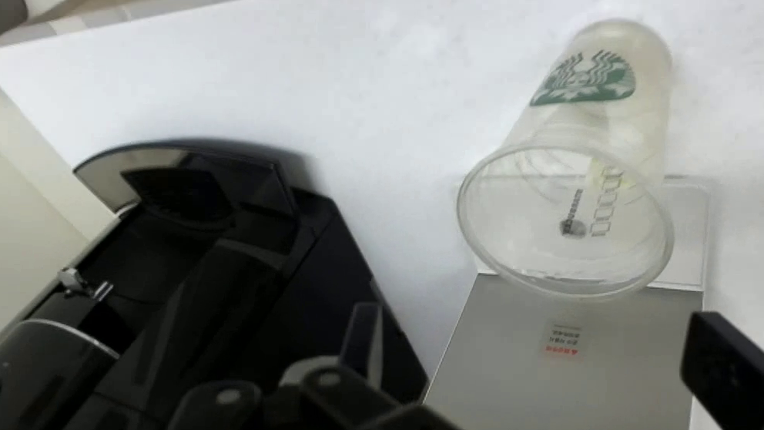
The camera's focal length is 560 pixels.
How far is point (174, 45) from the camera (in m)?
0.45
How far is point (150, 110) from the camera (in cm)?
52.8
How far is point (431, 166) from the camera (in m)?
0.45
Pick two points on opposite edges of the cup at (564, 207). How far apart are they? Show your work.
Real span: about 13.9 cm
Opposite edges: (563, 54), (566, 296)
Apparent span = sqrt((566 - 563)^2 + (296 - 54)^2) = 242 px
